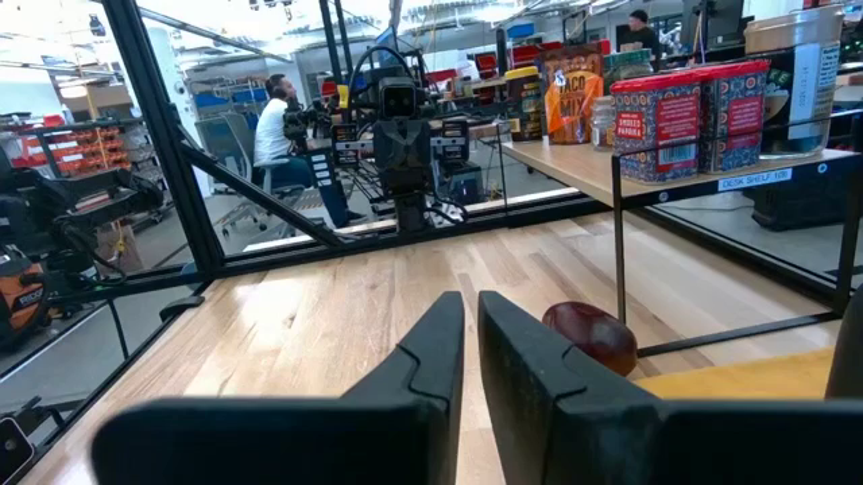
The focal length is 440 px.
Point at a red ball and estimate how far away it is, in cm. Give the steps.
Location: (591, 329)
Endpoints: (554, 306), (635, 358)
Apparent size = √((635 - 554)² + (358 - 306)²) = 96 px
Physical size ≈ 7.3 cm
Distance = focal length × physical size / apparent size = 440 × 7.3 / 96 = 33.5 cm
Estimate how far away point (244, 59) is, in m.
3.715
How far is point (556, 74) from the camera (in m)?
0.642
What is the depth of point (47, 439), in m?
0.385
